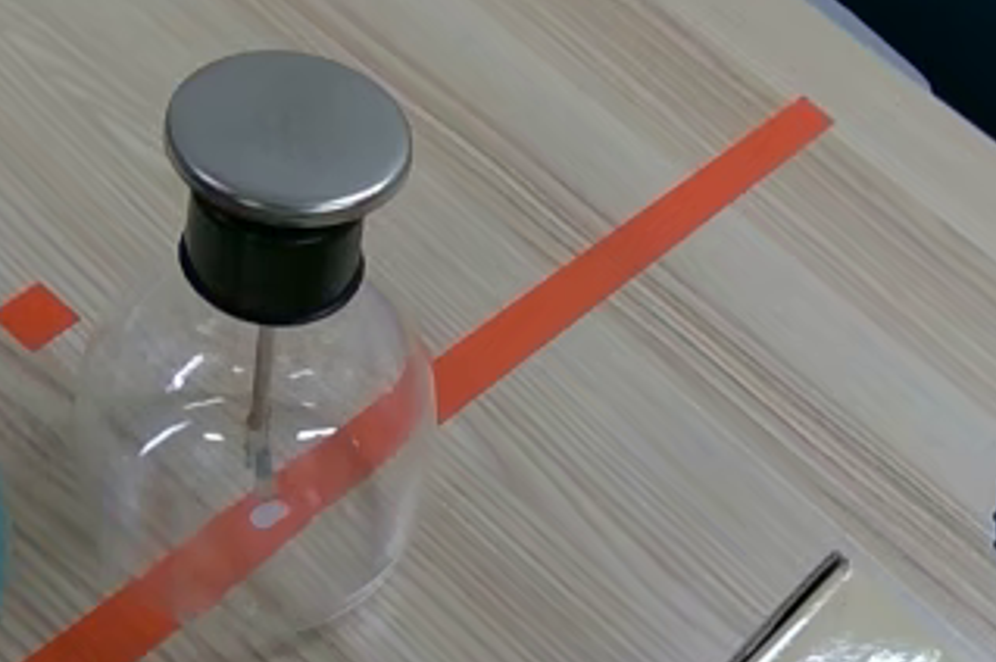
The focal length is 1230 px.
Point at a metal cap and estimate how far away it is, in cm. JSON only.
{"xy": [279, 135], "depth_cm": 25.4}
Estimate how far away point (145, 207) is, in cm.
42.9
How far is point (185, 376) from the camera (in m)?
0.29
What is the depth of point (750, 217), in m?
0.50
